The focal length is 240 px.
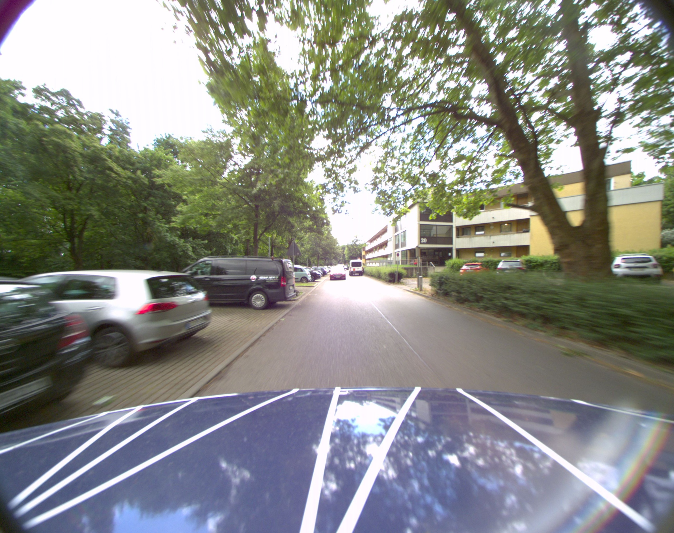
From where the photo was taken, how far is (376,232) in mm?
57481

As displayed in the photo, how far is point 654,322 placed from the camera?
9.84 ft

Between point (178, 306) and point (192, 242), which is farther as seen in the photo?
point (192, 242)

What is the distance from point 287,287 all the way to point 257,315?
4.61 feet

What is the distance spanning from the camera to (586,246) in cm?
578

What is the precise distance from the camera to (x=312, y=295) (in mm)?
14144

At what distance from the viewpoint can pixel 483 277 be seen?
6.65 meters

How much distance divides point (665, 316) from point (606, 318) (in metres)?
0.52

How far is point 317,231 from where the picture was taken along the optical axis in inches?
749

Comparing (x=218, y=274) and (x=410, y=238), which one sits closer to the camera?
(x=218, y=274)

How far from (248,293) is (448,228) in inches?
1153

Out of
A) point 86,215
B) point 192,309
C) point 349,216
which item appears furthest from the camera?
point 86,215

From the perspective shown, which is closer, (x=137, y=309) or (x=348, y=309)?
(x=137, y=309)

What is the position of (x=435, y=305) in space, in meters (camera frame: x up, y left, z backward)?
(-1.43, -3.83, -9.35)

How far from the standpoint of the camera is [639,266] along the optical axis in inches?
521

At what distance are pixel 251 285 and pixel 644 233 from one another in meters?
28.4

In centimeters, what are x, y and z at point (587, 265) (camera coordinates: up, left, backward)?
(10, -588, -559)

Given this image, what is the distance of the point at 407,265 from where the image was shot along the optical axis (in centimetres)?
2765

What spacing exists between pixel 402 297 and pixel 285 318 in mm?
6427

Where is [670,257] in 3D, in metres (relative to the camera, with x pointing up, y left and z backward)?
(0.74, -21.37, -15.24)

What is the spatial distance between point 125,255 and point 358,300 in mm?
18137

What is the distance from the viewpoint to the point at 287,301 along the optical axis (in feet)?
28.2

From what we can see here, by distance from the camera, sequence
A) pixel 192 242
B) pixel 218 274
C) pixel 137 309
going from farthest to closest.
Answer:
pixel 192 242 > pixel 218 274 > pixel 137 309
